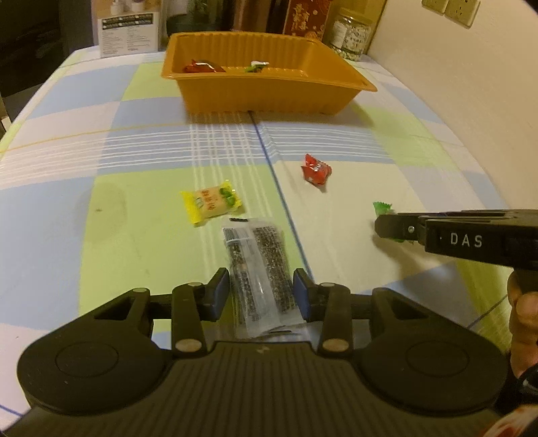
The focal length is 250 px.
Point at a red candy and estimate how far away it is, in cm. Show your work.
Pixel: (316, 172)
Endpoints: (304, 165), (327, 177)
Size in the image = √((327 − 304)² + (177 − 165)²) = 26 px
Real size ≈ 2.6 cm
Depth = focal length × real size ÷ size in the image = 250 × 2.6 ÷ 26 = 25.0 cm
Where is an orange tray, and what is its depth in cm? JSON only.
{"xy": [305, 78], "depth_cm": 25.7}
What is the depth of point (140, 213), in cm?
19.1
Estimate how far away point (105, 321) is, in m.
0.062
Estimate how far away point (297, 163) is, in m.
0.259
